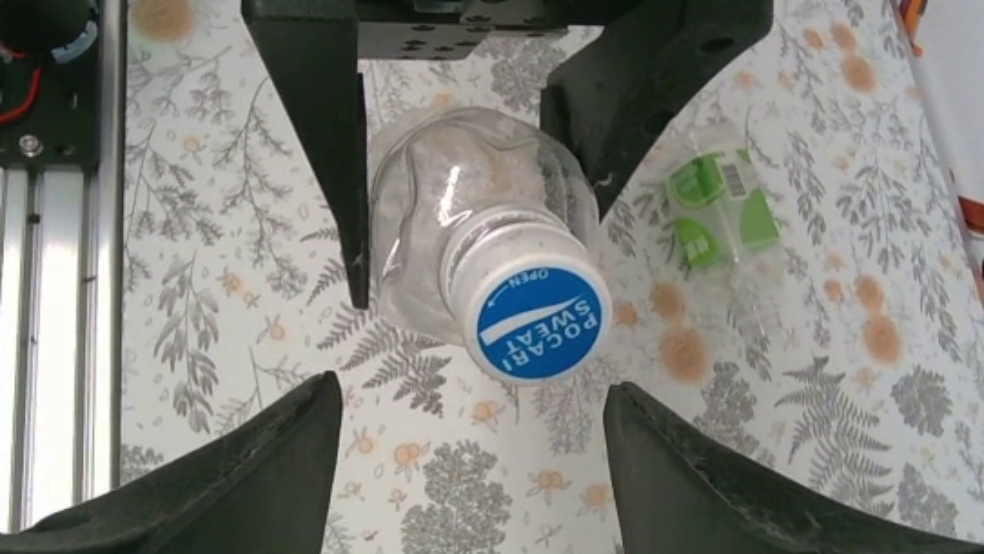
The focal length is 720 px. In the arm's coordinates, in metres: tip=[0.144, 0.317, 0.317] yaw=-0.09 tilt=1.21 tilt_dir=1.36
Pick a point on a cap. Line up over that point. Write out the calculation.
Cap: pixel (525, 295)
Going straight down, the gripper lands at: (470, 394)
Offset right in the image ≈ 0.003 m
Offset up in the image ≈ 0.014 m
Image right, in the arm's axes = (cos(yaw), sin(yaw)) = (cos(-0.09), sin(-0.09)) = (0.996, -0.090)
Image up, in the arm's axes = (-sin(yaw), cos(yaw)) = (0.090, 0.996)
Move = offset right × image right + offset up × image up = 0.003 × (0.996, -0.090) + 0.014 × (0.090, 0.996) = (0.004, 0.014) m
Target = tip + move = (0.144, 0.317) + (0.004, 0.014) = (0.148, 0.331) m
Length of the move = √(0.004² + 0.014²) = 0.015 m
Lined up before moving (within 0.02 m)? 0.015 < 0.02, so yes
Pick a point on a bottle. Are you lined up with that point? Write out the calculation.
Bottle: pixel (485, 218)
Going straight down, the gripper lands at: (470, 394)
Offset right in the image ≈ -0.001 m
Offset up in the image ≈ 0.034 m
Image right, in the arm's axes = (cos(yaw), sin(yaw)) = (cos(-0.09), sin(-0.09)) = (0.996, -0.090)
Image up, in the arm's axes = (-sin(yaw), cos(yaw)) = (0.090, 0.996)
Move = offset right × image right + offset up × image up = -0.001 × (0.996, -0.090) + 0.034 × (0.090, 0.996) = (0.002, 0.034) m
Target = tip + move = (0.144, 0.317) + (0.002, 0.034) = (0.146, 0.351) m
Length of the move = √(0.002² + 0.034²) = 0.034 m
Lined up (within 0.02 m)? 0.034 ≥ 0.02, so no
